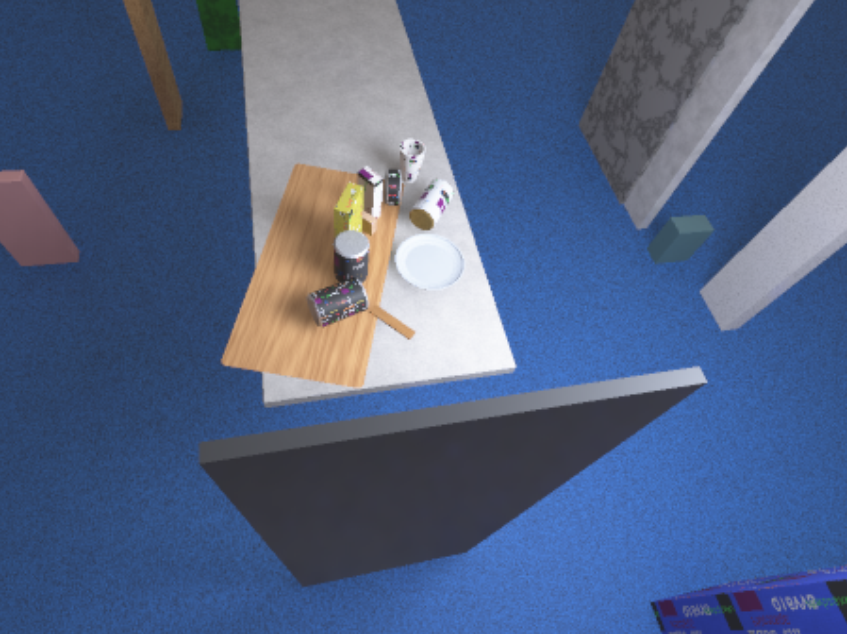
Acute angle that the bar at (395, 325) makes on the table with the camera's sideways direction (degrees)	35°
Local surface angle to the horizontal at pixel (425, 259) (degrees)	0°
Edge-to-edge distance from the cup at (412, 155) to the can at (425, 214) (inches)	2 inches
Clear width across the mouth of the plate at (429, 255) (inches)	6 inches
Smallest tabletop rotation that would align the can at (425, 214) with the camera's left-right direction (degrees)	65°
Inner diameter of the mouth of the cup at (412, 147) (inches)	2 inches
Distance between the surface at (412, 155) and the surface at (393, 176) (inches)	5 inches
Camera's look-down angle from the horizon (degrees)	58°
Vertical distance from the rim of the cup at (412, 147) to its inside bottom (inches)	4 inches
